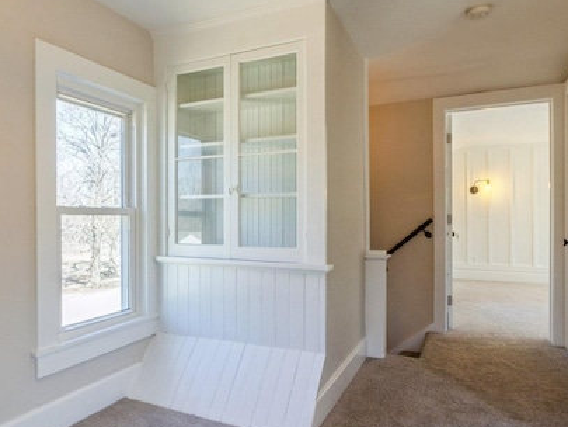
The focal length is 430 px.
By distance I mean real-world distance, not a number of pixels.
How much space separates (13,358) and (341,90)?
93.5 inches

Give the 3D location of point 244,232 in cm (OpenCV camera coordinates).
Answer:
(-25, 12, 262)

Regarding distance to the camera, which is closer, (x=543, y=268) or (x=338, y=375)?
(x=338, y=375)

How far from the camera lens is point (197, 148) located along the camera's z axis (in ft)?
9.07

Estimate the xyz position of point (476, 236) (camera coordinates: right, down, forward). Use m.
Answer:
(3.41, 0.44, 8.36)

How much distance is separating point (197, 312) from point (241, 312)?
1.04 ft

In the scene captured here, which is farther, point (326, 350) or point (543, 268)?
point (543, 268)

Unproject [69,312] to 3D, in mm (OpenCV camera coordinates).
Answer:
(-1156, 531, 2148)

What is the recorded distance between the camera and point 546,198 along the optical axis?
26.7 feet

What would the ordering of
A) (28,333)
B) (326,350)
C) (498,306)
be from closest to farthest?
(28,333) < (326,350) < (498,306)

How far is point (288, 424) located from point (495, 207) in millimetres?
7226

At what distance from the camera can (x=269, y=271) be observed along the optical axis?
2.48 meters

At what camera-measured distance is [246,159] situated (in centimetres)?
263

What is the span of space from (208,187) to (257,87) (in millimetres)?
677

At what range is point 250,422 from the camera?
221cm

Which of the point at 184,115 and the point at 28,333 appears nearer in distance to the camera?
the point at 28,333

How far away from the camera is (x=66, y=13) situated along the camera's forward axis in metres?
2.15

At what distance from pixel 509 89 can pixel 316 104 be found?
2.50 metres

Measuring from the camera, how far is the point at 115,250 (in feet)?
8.29

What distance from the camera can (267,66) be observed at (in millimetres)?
2635

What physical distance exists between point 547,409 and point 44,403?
2735 mm

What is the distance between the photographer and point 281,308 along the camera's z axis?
2.45 metres

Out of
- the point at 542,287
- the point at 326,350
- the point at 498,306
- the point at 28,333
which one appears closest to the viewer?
the point at 28,333
